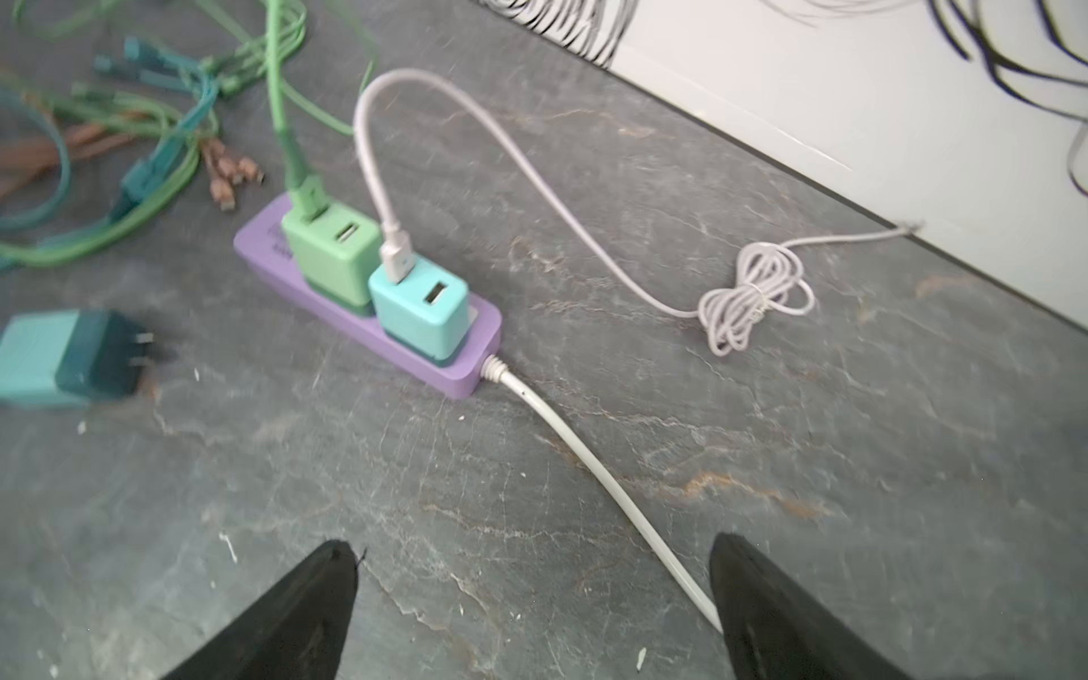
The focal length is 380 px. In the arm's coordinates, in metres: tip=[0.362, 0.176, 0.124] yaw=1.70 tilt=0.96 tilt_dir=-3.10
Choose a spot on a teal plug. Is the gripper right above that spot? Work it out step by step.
Teal plug: pixel (421, 307)
Spot straight below the gripper: (499, 552)
Gap right in the image ≈ -0.041 m
Gap up in the image ≈ 0.089 m
Image right, in the arm's axes = (cos(yaw), sin(yaw)) = (cos(1.70), sin(1.70)) = (-0.129, 0.992)
Image up, in the arm's axes = (-sin(yaw), cos(yaw)) = (-0.992, -0.129)
Move = gap right × image right + gap up × image up = -0.041 × (-0.129, 0.992) + 0.089 × (-0.992, -0.129) = (-0.083, -0.052) m
Goal = tip + move = (0.362, 0.176) + (-0.083, -0.052) = (0.279, 0.124) m
Distance to move = √((-0.083)² + (-0.052)²) = 0.098 m
Lined up (within 0.02 m)? 0.098 ≥ 0.02, so no
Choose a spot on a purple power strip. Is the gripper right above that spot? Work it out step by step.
Purple power strip: pixel (262, 249)
Spot straight below the gripper: (499, 552)
Gap right in the image ≈ -0.142 m
Gap up in the image ≈ 0.146 m
Image right, in the arm's axes = (cos(yaw), sin(yaw)) = (cos(1.70), sin(1.70)) = (-0.129, 0.992)
Image up, in the arm's axes = (-sin(yaw), cos(yaw)) = (-0.992, -0.129)
Move = gap right × image right + gap up × image up = -0.142 × (-0.129, 0.992) + 0.146 × (-0.992, -0.129) = (-0.127, -0.160) m
Goal = tip + move = (0.362, 0.176) + (-0.127, -0.160) = (0.235, 0.016) m
Distance to move = √((-0.127)² + (-0.160)²) = 0.204 m
Lined up (within 0.02 m)? 0.204 ≥ 0.02, so no
